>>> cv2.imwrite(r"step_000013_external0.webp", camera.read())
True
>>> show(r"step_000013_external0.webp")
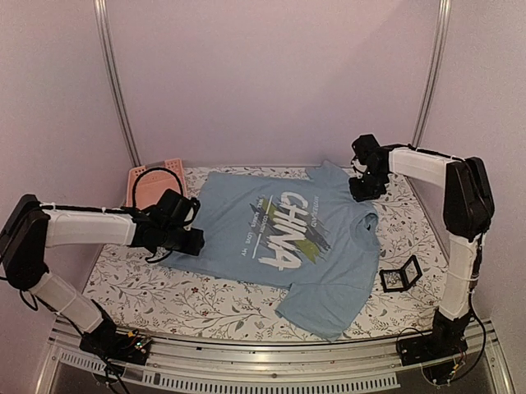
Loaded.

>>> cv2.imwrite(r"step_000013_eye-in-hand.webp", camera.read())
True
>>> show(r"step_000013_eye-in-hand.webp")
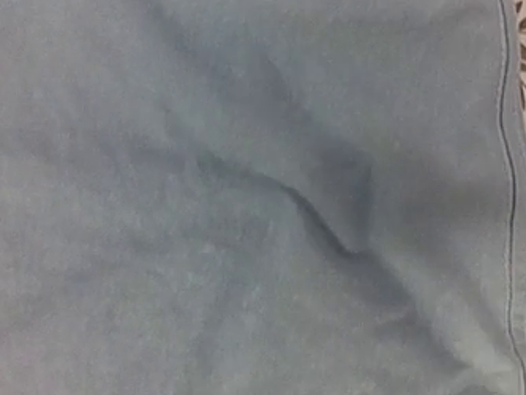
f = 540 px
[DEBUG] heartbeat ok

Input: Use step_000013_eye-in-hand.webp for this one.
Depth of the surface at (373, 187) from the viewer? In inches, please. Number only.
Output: 5.8
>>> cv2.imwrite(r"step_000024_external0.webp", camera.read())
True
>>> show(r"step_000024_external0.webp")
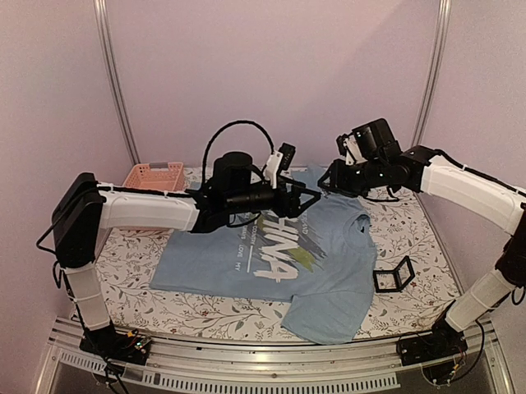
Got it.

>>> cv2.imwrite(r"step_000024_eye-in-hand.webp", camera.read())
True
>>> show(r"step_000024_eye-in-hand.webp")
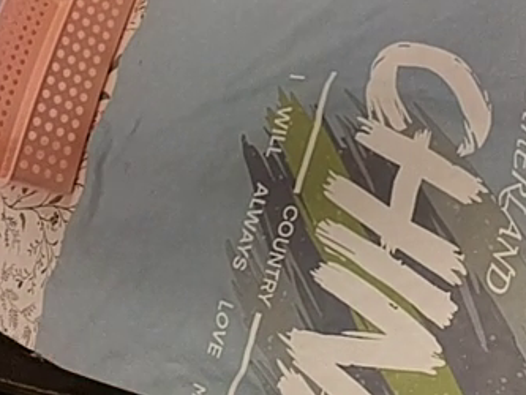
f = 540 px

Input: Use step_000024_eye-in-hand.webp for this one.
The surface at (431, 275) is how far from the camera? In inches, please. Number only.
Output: 12.5
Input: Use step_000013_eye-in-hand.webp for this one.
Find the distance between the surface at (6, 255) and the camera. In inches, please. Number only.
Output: 5.8
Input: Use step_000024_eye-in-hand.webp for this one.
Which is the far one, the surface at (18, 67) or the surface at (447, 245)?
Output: surface at (18, 67)
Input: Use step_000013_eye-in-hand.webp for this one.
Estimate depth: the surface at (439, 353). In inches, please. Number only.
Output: 5.9
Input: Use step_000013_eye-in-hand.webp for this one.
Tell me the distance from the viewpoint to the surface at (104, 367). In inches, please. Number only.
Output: 5.8
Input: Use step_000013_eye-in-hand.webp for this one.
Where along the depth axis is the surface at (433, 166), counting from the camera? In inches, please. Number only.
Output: 5.9
